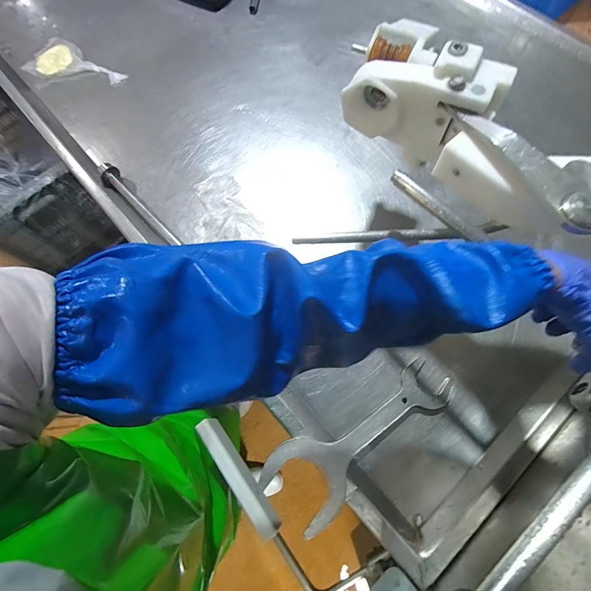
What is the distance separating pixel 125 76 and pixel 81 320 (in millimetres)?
963

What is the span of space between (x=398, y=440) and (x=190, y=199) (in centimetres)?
62.2

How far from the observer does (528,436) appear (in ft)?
1.811

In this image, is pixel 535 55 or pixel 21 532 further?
pixel 535 55

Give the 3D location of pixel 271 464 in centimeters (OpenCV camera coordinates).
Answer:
(-3.7, 26.1, 52.2)

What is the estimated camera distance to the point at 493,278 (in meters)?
0.287

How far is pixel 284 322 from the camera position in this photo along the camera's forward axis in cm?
26.3

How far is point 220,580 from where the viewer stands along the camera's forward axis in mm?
1244

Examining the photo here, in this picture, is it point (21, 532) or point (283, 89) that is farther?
point (283, 89)

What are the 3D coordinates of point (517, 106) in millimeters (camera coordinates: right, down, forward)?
(502, -425, 765)

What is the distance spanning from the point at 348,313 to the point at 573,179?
30.0cm

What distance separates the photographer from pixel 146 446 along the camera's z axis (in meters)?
0.501

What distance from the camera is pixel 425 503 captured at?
53.6 centimetres

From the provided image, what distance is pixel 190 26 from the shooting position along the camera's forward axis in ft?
2.978

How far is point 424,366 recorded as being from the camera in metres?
0.602

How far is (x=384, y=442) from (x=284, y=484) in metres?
0.911

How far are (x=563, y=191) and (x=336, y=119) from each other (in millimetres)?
565

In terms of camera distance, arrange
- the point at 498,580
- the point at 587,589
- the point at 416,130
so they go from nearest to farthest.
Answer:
the point at 498,580
the point at 587,589
the point at 416,130

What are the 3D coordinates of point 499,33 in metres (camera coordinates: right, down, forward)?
(0.530, -0.680, 0.880)

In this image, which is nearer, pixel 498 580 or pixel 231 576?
pixel 498 580

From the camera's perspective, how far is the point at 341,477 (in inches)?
20.55

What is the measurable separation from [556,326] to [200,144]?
757 mm

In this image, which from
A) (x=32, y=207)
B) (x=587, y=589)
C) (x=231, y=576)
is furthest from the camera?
(x=231, y=576)
